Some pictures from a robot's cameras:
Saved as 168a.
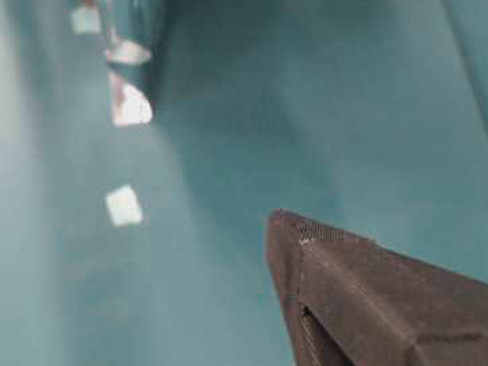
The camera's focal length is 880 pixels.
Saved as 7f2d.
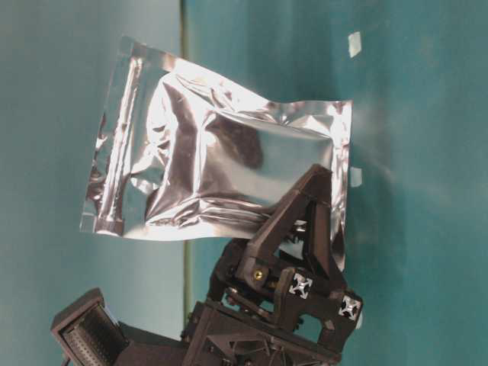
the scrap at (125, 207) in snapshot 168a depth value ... 37.0 cm
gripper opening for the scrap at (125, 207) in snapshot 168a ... 1.4 cm
